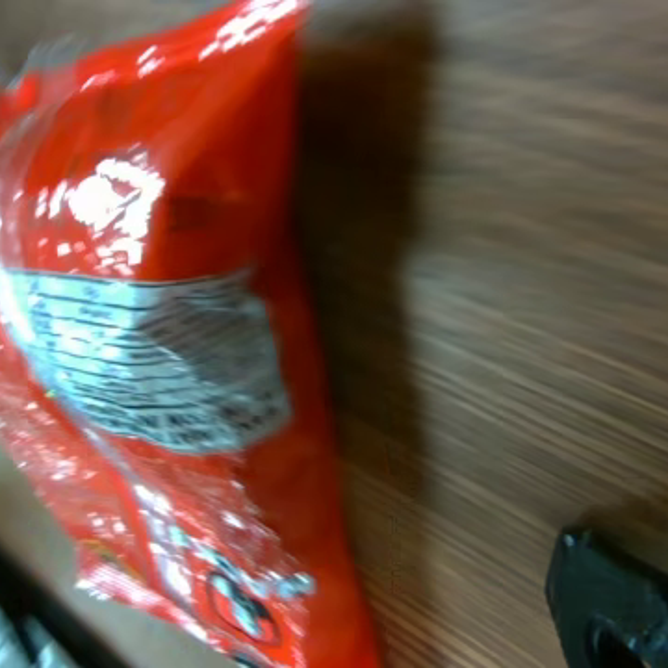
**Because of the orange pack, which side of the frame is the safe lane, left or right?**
right

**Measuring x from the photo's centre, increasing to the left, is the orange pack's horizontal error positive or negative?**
positive

